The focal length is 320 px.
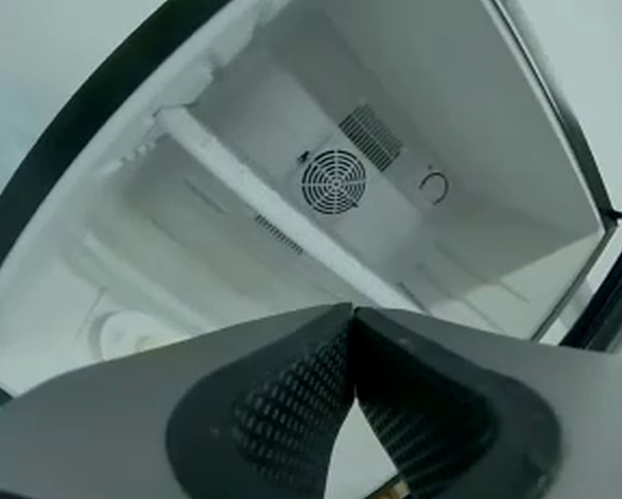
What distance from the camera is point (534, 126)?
20.4 centimetres

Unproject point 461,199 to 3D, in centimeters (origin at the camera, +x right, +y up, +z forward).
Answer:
(21.1, 6.2, 43.0)

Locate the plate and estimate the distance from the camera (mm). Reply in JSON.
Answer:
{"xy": [126, 333], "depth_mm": 320}

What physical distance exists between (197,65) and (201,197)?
0.224 metres

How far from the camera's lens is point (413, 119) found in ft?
1.199

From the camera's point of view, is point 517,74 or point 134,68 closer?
point 134,68

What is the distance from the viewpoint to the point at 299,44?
0.997ft

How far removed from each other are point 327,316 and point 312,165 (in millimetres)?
284

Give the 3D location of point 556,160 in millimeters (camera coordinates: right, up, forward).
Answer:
(204, 62, 220)

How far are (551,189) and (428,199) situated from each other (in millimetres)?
183

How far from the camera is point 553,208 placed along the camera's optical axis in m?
0.282

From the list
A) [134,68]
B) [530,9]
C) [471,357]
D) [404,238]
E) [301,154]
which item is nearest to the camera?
[471,357]

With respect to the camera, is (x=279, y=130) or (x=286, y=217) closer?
(x=286, y=217)

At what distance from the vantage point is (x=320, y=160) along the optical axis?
36.7cm

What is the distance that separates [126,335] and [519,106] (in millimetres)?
404

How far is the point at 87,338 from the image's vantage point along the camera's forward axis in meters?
0.277

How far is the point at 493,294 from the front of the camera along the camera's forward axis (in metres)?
0.335

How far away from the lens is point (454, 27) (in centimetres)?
17.3
